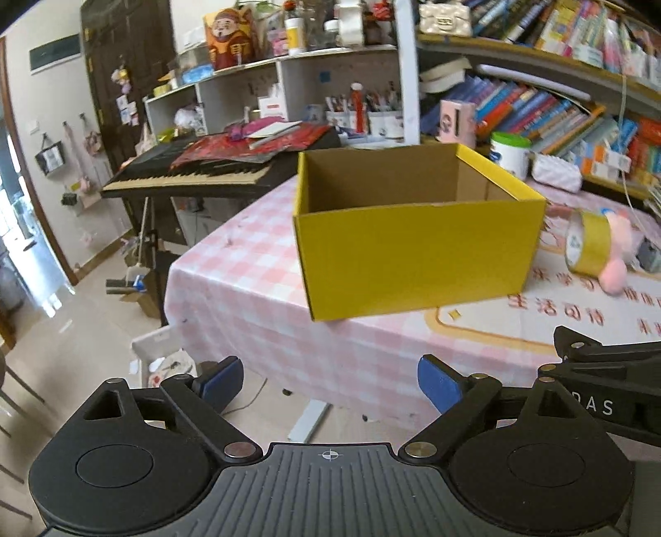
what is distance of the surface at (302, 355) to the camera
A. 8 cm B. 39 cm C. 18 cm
B. 39 cm
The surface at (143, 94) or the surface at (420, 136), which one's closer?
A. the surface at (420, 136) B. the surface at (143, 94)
A. the surface at (420, 136)
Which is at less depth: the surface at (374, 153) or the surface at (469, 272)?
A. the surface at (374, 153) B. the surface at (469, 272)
B. the surface at (469, 272)
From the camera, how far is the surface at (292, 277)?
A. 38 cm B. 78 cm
A. 38 cm
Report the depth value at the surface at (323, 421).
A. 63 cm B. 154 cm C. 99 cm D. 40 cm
C. 99 cm
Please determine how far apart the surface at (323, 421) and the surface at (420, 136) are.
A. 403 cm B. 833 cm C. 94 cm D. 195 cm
C. 94 cm
